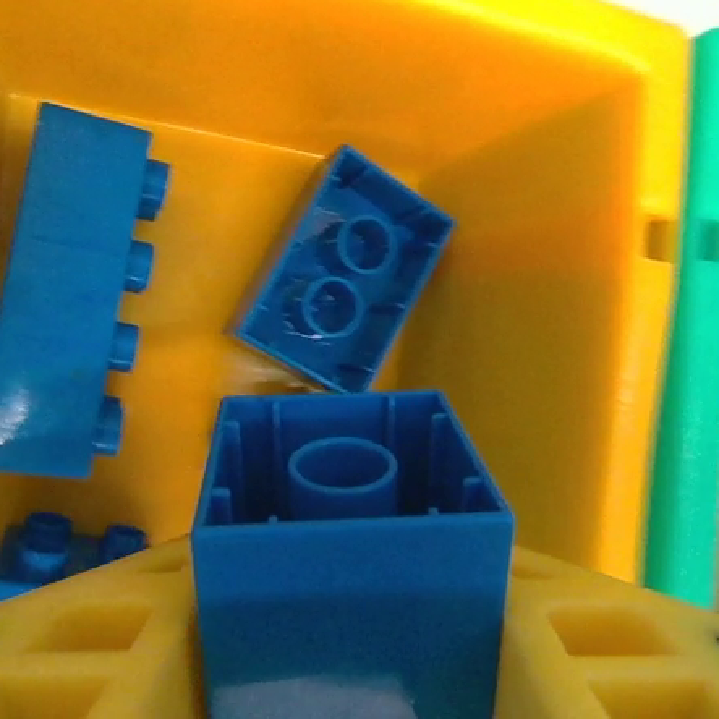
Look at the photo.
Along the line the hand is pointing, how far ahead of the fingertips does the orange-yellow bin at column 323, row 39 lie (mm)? around 38 mm
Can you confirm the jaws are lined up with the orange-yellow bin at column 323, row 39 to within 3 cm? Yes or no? no
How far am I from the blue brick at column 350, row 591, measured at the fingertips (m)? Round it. around 0.03 m
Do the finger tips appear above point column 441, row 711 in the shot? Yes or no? yes
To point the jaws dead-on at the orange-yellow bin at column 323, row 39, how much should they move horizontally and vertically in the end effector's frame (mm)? left by 4 mm, up by 70 mm
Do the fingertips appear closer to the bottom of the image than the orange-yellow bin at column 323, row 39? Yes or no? yes
